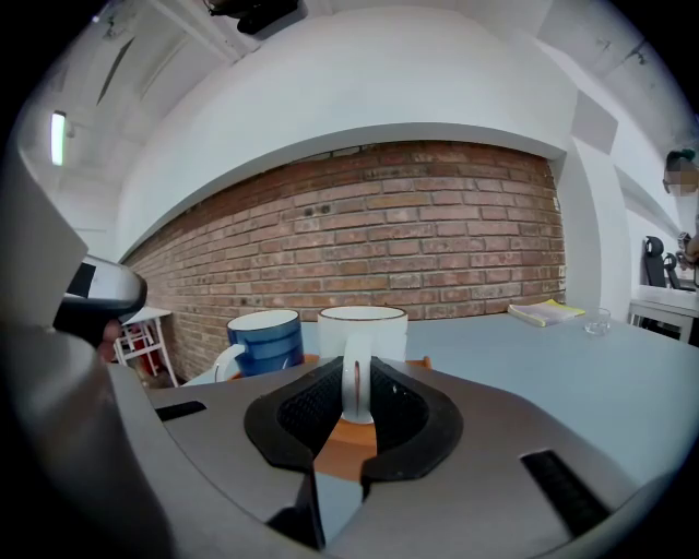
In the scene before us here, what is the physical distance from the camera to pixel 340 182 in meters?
0.572

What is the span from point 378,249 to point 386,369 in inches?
19.86

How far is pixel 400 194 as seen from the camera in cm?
53.9

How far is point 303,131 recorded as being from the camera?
0.445m

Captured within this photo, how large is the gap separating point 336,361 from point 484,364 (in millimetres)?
336

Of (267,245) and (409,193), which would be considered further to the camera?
(267,245)

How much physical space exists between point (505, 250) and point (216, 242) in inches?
51.12

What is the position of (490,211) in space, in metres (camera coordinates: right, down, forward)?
(0.490, -0.246, 0.483)

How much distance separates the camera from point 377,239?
1.849ft

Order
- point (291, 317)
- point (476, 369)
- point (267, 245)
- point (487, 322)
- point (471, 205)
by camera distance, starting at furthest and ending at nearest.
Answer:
1. point (267, 245)
2. point (471, 205)
3. point (487, 322)
4. point (476, 369)
5. point (291, 317)

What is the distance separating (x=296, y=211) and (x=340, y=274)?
312 millimetres

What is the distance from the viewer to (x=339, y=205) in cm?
57.9

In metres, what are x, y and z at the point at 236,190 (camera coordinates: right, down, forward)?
(-0.602, -0.438, 0.659)

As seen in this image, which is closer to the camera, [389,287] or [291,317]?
[291,317]

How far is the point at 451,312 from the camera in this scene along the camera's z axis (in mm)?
534

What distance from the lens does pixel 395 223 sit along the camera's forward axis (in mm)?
550

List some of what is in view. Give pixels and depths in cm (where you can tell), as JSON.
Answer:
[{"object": "white cup", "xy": [360, 329], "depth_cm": 11.1}, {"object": "orange tray", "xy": [347, 440]}]

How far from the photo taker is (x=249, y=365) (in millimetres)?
121
